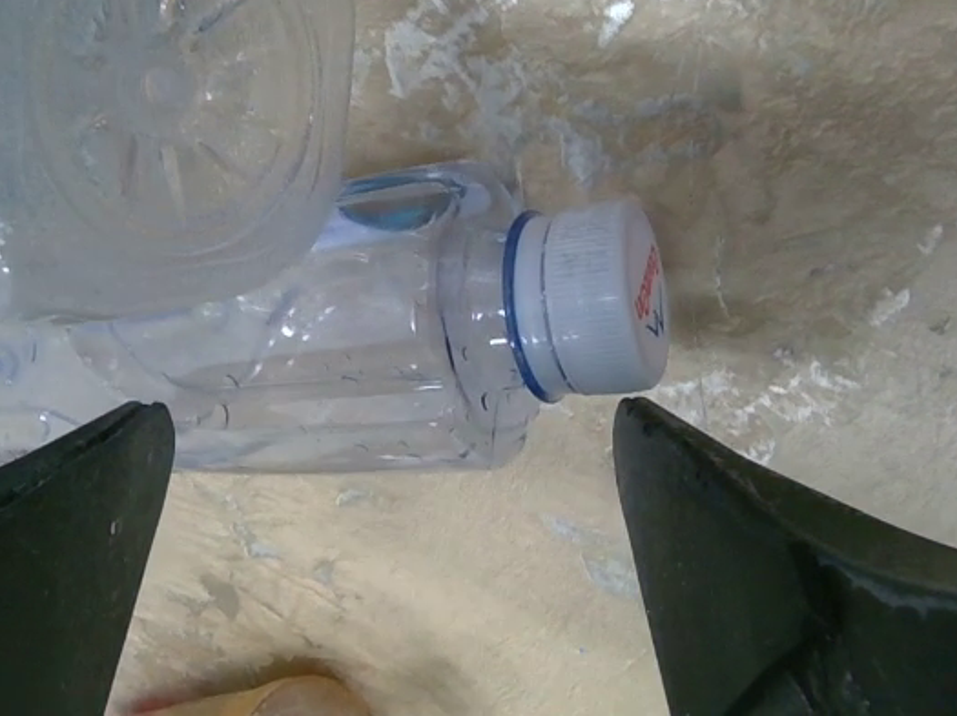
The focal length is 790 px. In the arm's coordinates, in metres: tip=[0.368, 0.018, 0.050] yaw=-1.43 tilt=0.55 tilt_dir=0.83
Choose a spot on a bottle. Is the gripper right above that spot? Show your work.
Bottle: pixel (465, 306)
Spot straight below the gripper: (391, 413)
Offset right in the image ≈ 0.016 m
Offset up in the image ≈ 0.030 m
Image right, in the arm's axes = (cos(yaw), sin(yaw)) = (cos(-1.43), sin(-1.43)) = (0.140, -0.990)
Image up, in the arm's axes = (-sin(yaw), cos(yaw)) = (0.990, 0.140)
Move = offset right * image right + offset up * image up = 0.016 * (0.140, -0.990) + 0.030 * (0.990, 0.140) = (0.032, -0.012) m
New position = tip + move = (0.368, 0.018) + (0.032, -0.012) = (0.400, 0.006) m
Distance to move = sqrt(0.032^2 + (-0.012)^2) = 0.034 m
Lined up (within 0.02 m)? 0.034 >= 0.02, so no
